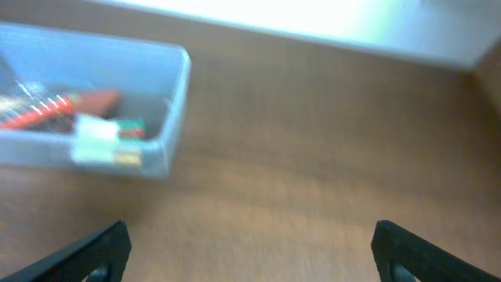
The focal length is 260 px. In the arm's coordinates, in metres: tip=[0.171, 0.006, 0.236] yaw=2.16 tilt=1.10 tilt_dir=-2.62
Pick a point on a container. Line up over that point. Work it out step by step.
Container: pixel (81, 61)
Spot straight below the gripper: below the image
Error right in the image ≈ -0.253 m
Error up in the image ≈ 0.320 m
Image right, in the arm's axes = (cos(yaw), sin(yaw)) = (cos(2.16), sin(2.16)) = (-0.556, 0.831)
Image up, in the arm's axes = (-sin(yaw), cos(yaw)) = (-0.831, -0.556)
Move = error right · image right + error up · image up = -0.253 · (-0.556, 0.831) + 0.320 · (-0.831, -0.556) = (-0.125, -0.388) m
New position = tip + move = (0.171, 0.006) + (-0.125, -0.388) = (0.046, -0.382) m
Distance to move = √((-0.125)² + (-0.388)²) = 0.408 m
Lined up already (within 0.02 m)? 0.408 ≥ 0.02, so no
